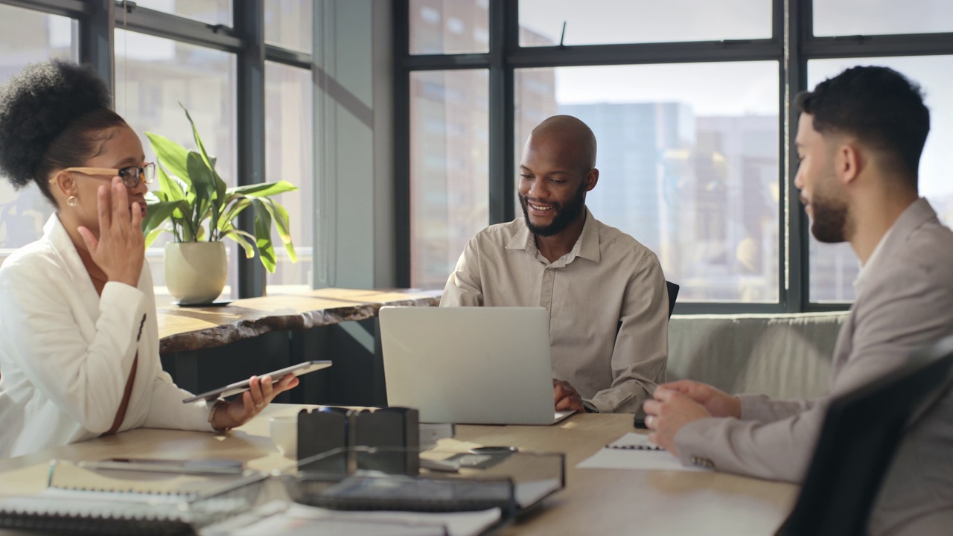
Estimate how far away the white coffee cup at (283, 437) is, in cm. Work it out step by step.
Opposite edges: (285, 415), (285, 457)
Actual size ≈ 7.2 cm
Size in the image = 457 − 415 = 42 px
Focal length ≈ 880 px
Distance from the camera = focal length × actual size / size in the image = 880 × 7.2 / 42 = 150.9 cm
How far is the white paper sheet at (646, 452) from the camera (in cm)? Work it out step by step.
Opposite edges: (576, 466), (707, 470)
Actual size ≈ 22.2 cm
Size in the image = √((707 − 576)² + (470 − 466)²) = 131 px
Distance from the camera = focal length × actual size / size in the image = 880 × 22.2 / 131 = 149.1 cm
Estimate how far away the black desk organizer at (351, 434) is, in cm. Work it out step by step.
Opposite edges: (296, 438), (419, 441)
Actual size ≈ 19.3 cm
Size in the image = √((419 − 296)² + (441 − 438)²) = 123 px
Distance from the camera = focal length × actual size / size in the image = 880 × 19.3 / 123 = 138.1 cm
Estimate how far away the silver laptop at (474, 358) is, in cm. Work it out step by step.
Opposite edges: (383, 365), (551, 366)
Actual size ≈ 34.1 cm
Size in the image = √((551 − 383)² + (366 − 365)²) = 168 px
Distance from the camera = focal length × actual size / size in the image = 880 × 34.1 / 168 = 178.6 cm
